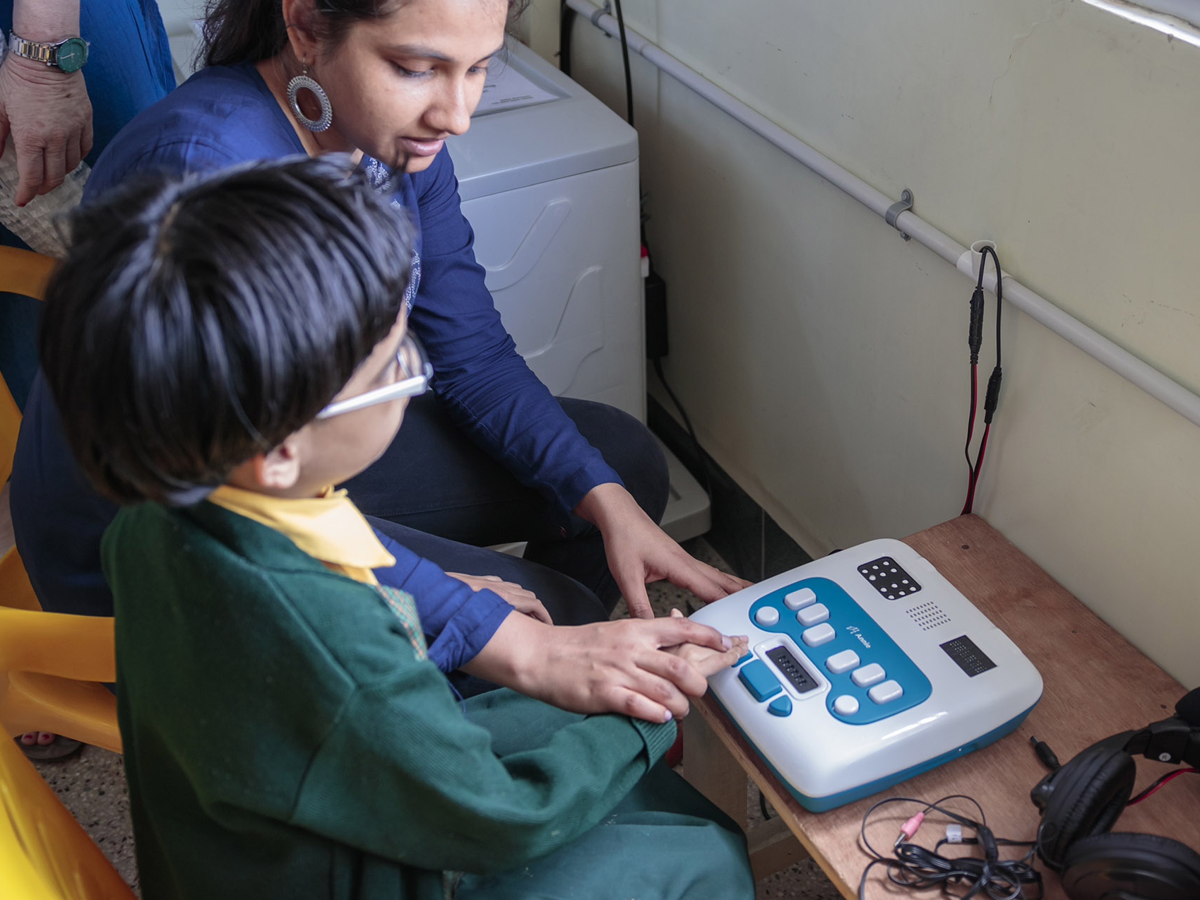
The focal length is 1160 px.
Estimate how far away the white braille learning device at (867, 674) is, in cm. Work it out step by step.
Endpoints: (736, 727), (988, 619)
Actual size ≈ 23.1 cm
Size in the image = sqrt((988 - 736)^2 + (727 - 619)^2) = 274 px
Depth = focal length * actual size / size in the image = 1160 * 23.1 / 274 = 97.8 cm
